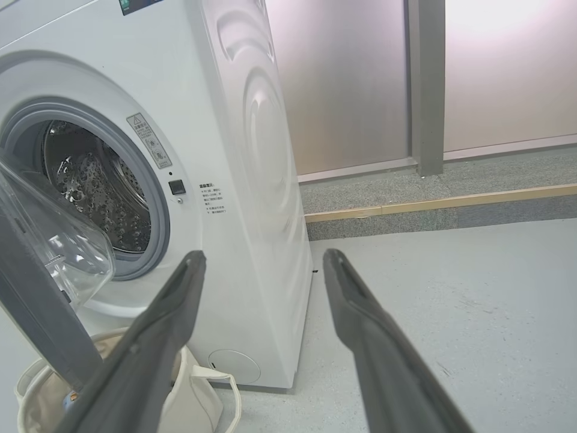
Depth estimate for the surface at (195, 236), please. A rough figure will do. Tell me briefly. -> Looking through the camera, the surface at (195, 236) is about 0.48 meters away.
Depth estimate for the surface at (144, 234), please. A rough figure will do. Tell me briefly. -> Looking through the camera, the surface at (144, 234) is about 0.56 meters away.
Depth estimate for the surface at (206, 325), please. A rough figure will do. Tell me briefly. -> Looking through the camera, the surface at (206, 325) is about 0.55 meters away.
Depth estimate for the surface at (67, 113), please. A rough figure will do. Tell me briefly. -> Looking through the camera, the surface at (67, 113) is about 0.41 meters away.
